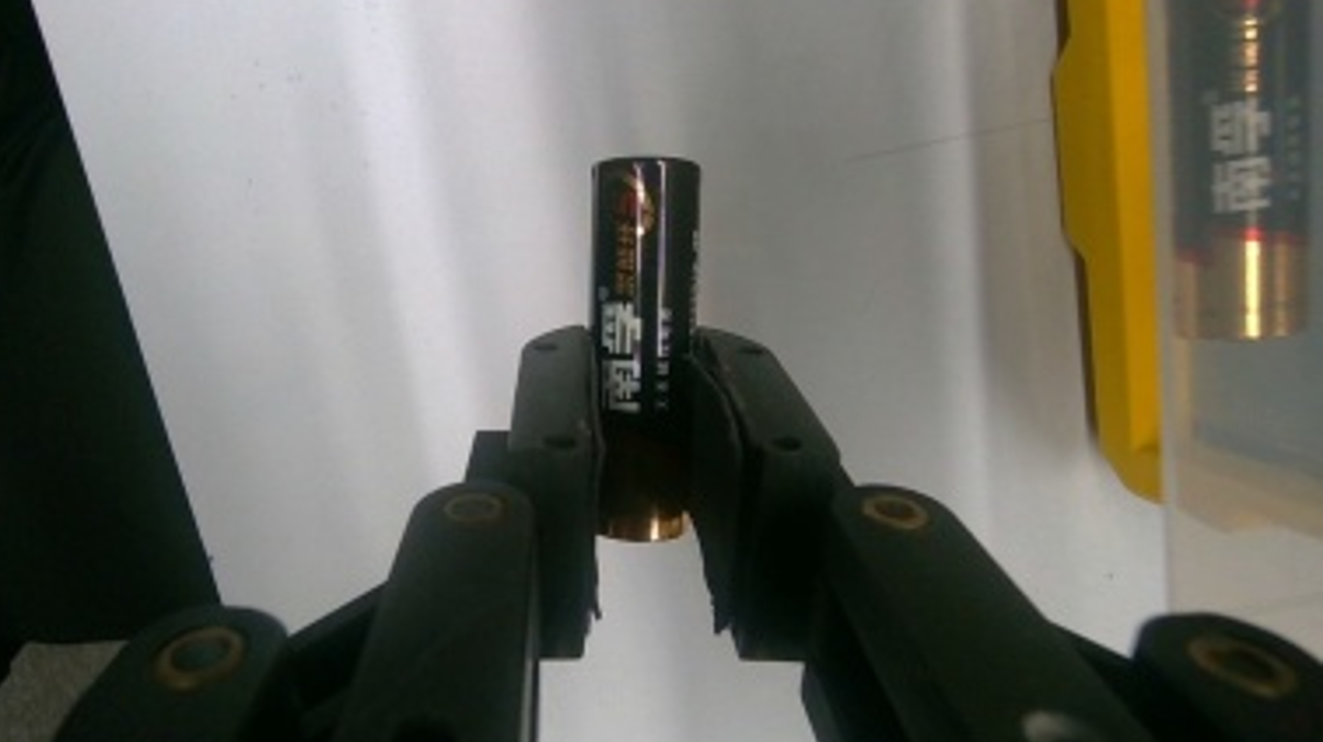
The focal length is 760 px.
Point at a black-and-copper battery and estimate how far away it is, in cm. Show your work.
Location: (638, 488)
Endpoints: (596, 348), (687, 348)
Size in pixels = 687 - 596 = 91 px
Physical size ≈ 1.2 cm
Depth = focal length × physical size / size in pixels = 760 × 1.2 / 91 = 10.0 cm
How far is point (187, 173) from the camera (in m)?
0.206
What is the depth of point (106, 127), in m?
0.202
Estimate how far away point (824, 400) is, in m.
0.234
